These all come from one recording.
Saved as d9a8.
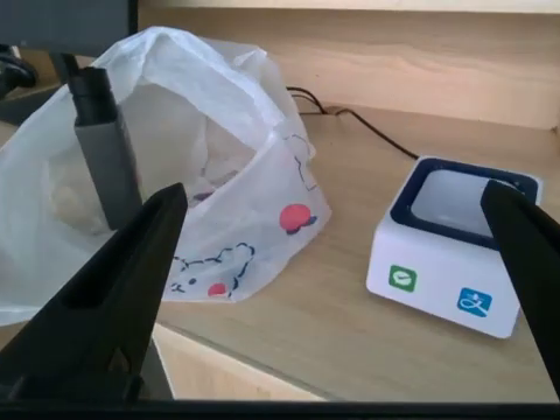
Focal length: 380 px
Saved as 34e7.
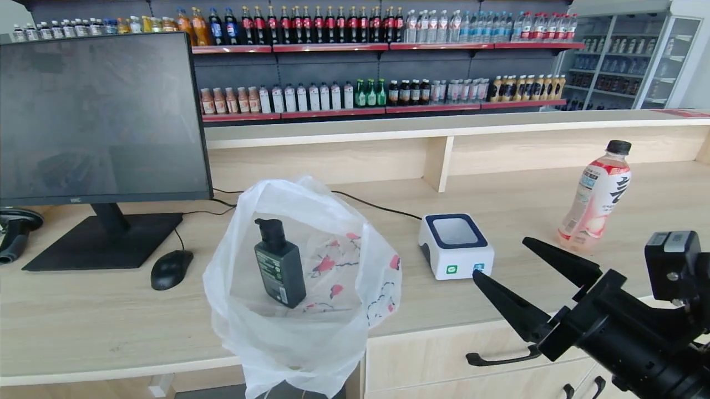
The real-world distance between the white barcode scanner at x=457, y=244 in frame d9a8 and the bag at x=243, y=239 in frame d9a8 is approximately 15.1 centimetres.
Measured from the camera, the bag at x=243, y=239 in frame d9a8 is 29.2 centimetres away.
